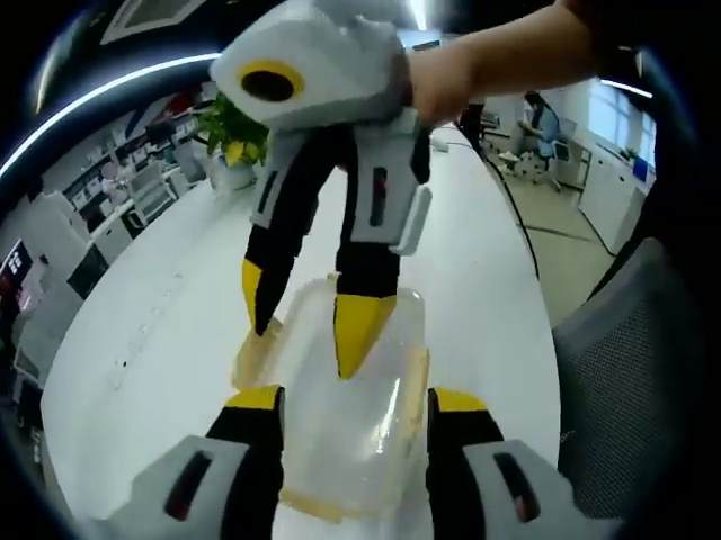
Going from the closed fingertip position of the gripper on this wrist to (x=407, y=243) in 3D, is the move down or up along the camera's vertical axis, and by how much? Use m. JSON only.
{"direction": "up", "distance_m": 0.065}

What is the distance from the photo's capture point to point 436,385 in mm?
195

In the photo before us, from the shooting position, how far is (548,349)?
0.19m

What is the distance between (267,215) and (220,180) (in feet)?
2.35

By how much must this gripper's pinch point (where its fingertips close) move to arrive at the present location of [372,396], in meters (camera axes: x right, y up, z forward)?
(0.016, -0.055, 0.073)

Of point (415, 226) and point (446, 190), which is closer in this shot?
point (415, 226)

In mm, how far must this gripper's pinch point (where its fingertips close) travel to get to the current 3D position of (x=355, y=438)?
97

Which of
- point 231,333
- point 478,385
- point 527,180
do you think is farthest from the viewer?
point 527,180

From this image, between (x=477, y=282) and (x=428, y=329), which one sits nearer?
(x=428, y=329)

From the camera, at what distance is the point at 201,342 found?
26.0cm

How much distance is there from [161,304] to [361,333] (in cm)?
42.2

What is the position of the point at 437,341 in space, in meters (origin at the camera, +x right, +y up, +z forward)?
(0.082, -0.063, 0.227)

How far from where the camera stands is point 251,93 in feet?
0.24

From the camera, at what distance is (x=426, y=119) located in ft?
0.32

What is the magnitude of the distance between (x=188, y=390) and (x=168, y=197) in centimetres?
284.9

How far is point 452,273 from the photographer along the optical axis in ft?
0.95

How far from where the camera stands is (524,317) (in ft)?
0.74

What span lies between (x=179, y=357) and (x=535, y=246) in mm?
2149

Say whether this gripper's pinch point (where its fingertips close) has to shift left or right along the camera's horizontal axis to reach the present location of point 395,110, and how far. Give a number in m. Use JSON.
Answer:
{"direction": "right", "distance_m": 0.020}

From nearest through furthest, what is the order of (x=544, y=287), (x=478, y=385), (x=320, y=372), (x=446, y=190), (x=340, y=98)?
(x=340, y=98) < (x=478, y=385) < (x=320, y=372) < (x=446, y=190) < (x=544, y=287)

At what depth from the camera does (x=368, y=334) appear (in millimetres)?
105

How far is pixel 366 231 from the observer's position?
0.10m

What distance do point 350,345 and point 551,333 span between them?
25.2cm

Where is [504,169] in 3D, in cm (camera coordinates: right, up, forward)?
(193.2, 144.8, 243.9)

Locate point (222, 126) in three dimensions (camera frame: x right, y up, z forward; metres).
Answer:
(-0.312, 0.355, 0.401)

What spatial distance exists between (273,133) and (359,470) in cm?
25.6
